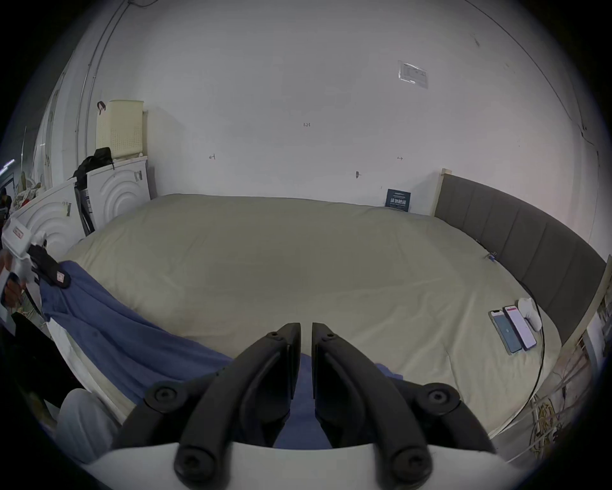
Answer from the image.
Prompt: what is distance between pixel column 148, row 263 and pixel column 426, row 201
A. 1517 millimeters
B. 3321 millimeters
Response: A

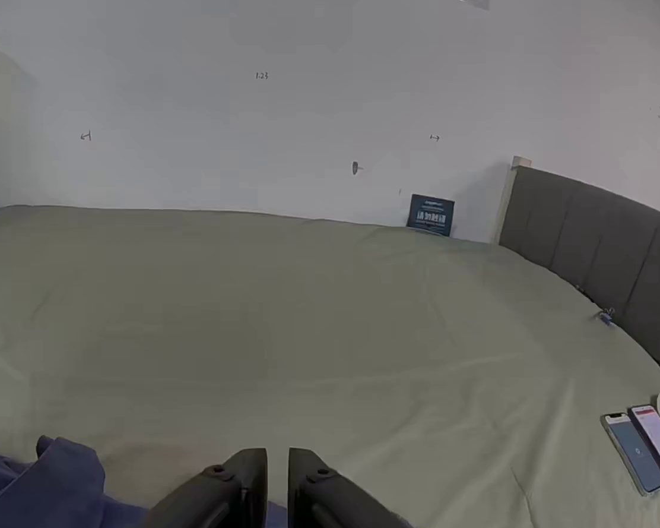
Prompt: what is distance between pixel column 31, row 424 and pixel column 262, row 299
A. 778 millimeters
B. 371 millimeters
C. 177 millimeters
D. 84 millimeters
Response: B

